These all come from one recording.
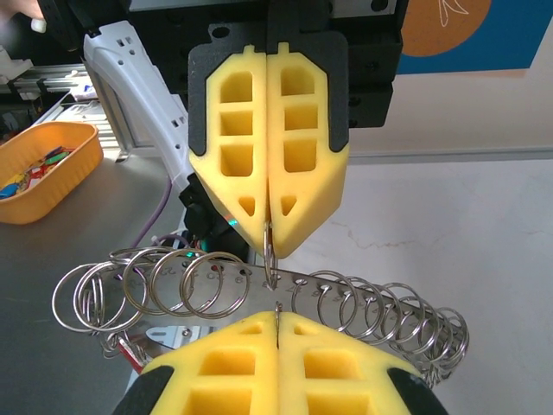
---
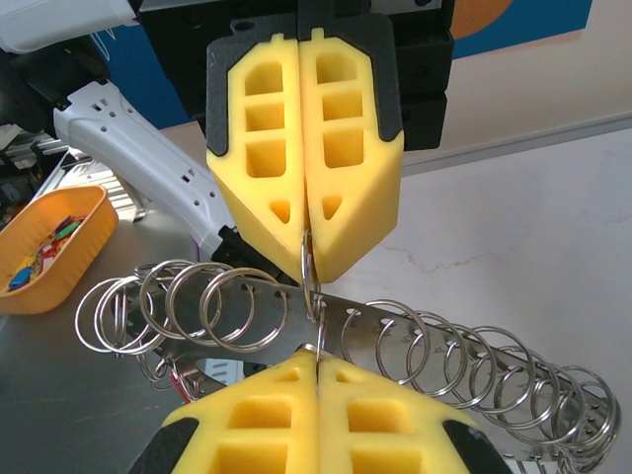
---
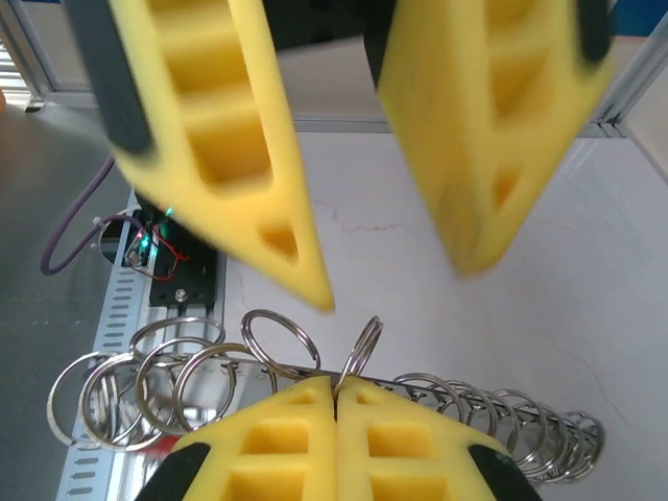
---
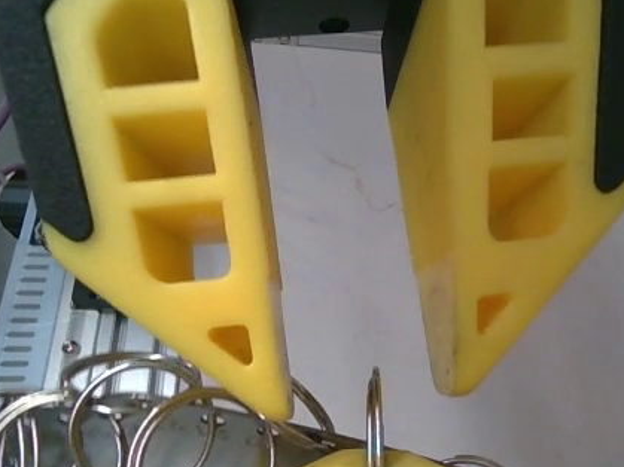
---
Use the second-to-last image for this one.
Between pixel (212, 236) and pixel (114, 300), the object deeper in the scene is pixel (114, 300).
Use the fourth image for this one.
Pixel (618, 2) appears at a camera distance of 7.1 cm.
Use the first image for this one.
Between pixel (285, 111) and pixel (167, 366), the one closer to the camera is pixel (167, 366).
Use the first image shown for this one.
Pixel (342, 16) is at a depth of 12.8 cm.
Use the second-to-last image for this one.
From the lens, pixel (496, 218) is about 6.6 cm away.
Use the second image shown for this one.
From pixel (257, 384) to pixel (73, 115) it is 36.9 cm.
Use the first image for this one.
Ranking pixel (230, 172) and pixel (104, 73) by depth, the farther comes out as pixel (104, 73).
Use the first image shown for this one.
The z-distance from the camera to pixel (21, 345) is 41.0 cm.
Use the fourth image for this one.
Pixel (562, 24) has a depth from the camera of 7.3 cm.
